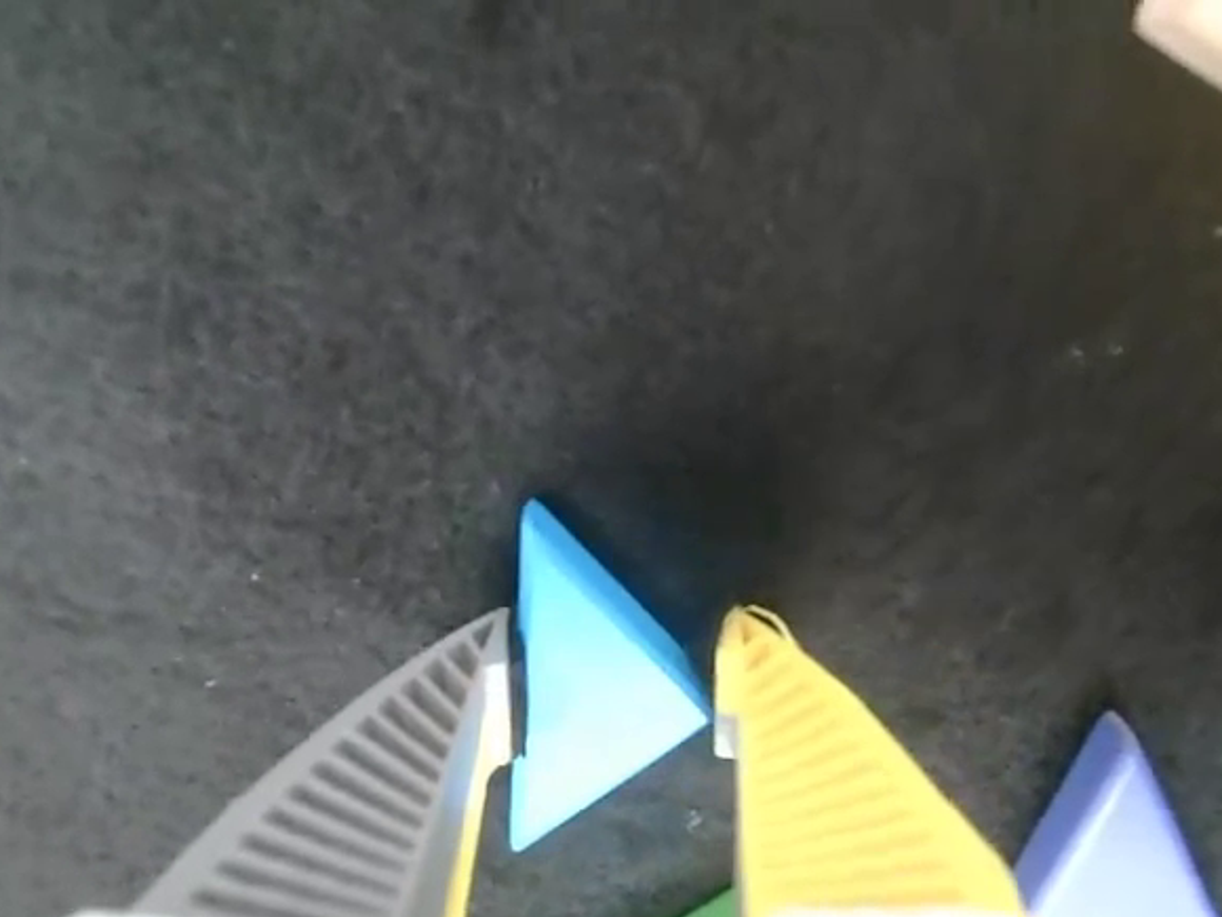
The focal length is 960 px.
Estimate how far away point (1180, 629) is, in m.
0.11
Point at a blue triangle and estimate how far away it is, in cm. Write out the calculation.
Location: (616, 696)
Opposite edges: (525, 674), (694, 680)
Span in pixels = √((694 − 525)² + (680 − 674)²) = 169 px
True span ≈ 1.9 cm
Depth = focal length × true span / span in pixels = 960 × 1.9 / 169 = 10.8 cm
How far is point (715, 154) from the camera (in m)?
0.09
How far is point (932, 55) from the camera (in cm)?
8.4
